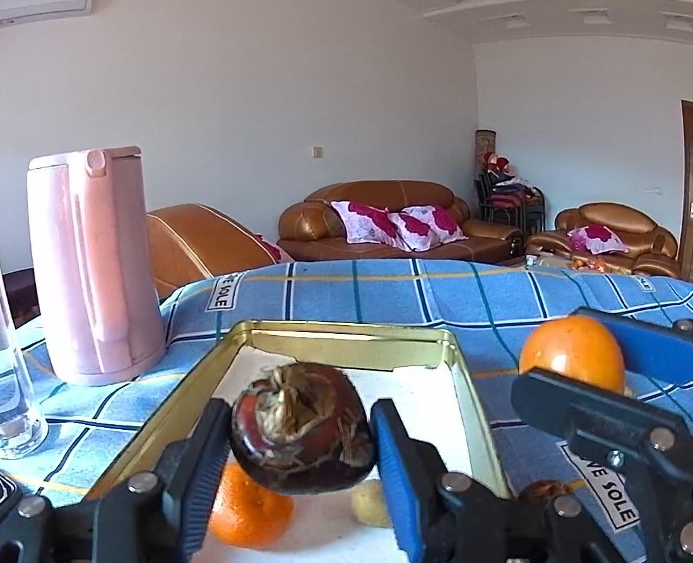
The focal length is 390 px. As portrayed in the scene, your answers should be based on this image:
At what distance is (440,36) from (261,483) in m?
4.670

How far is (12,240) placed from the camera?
1.589m

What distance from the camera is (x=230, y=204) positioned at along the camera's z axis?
99.43 inches

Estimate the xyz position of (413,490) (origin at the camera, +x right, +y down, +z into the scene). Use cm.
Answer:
(1.6, 4.4, 7.3)

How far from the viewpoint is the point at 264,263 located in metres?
1.265

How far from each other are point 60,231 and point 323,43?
3124mm

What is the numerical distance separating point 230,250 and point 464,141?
3.775 metres

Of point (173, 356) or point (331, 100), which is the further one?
point (331, 100)

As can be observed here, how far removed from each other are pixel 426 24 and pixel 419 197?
81.81 inches

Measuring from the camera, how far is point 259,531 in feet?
0.483

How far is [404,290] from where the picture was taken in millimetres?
452

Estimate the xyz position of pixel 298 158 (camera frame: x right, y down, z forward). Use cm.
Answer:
(-34.9, -93.5, 281.4)

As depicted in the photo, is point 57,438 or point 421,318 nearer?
point 57,438

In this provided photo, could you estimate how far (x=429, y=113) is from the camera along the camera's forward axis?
3703mm

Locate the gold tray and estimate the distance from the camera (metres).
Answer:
(469, 385), 0.244 metres

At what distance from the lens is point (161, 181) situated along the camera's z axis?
2.170 metres

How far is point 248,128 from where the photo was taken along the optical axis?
2.494m

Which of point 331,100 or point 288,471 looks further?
point 331,100

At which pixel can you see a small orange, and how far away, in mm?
(248,514), 148 mm
